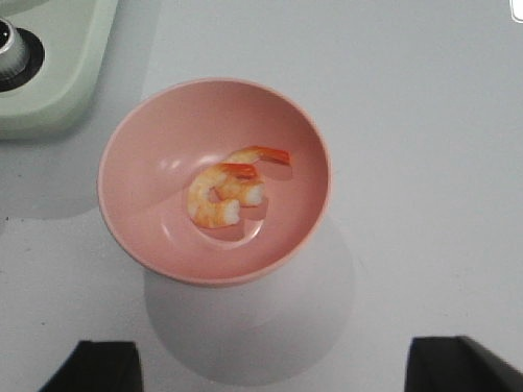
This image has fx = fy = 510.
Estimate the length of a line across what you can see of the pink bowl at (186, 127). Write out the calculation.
True size ≈ 13.2 cm
Edges: (98, 182), (330, 182)
Size in pixels = 330 − 98 = 232 px
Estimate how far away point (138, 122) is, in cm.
31.4
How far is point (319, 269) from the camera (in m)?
0.334
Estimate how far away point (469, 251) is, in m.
0.338
